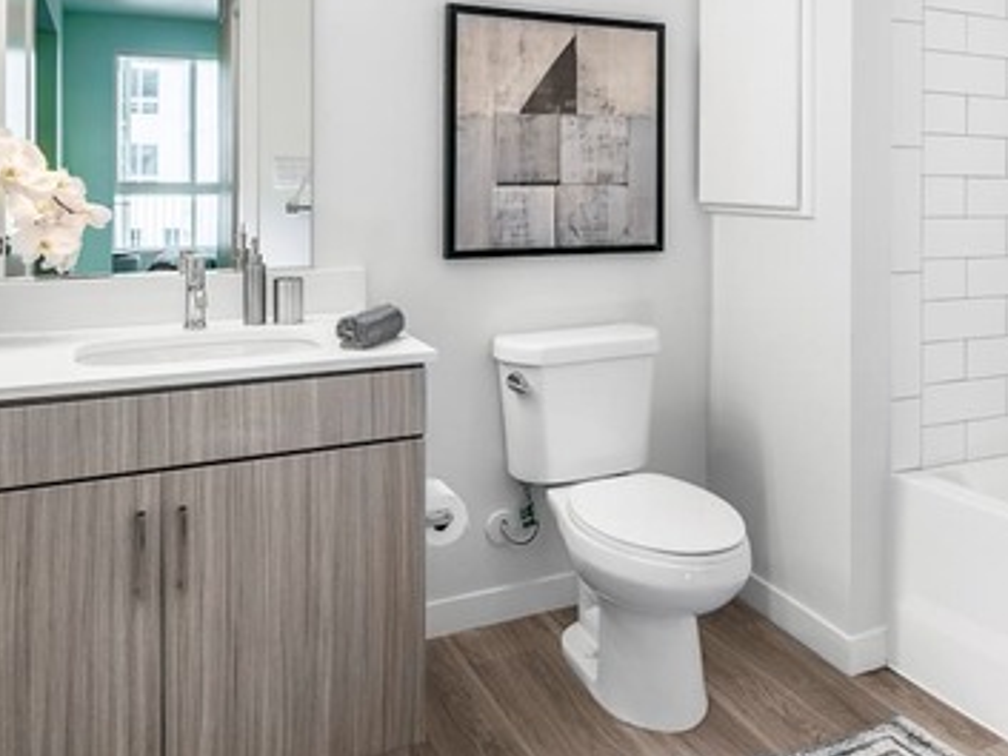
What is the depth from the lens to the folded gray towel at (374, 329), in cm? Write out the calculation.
Opposite edges: (337, 339), (405, 317)
True span across the line of sight ~ 14.5 cm
Apparent span = sqrt((405 - 337)**2 + (339 - 317)**2) = 71 px
Focal length ~ 1020 px
Depth = focal length * true span / apparent span = 1020 * 14.5 / 71 = 208.3 cm
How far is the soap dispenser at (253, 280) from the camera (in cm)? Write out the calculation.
Opposite edges: (252, 236), (256, 325)
True span across the line of sight ~ 20.5 cm
Apparent span = sqrt((256 - 252)**2 + (325 - 236)**2) = 89 px
Depth = focal length * true span / apparent span = 1020 * 20.5 / 89 = 234.9 cm
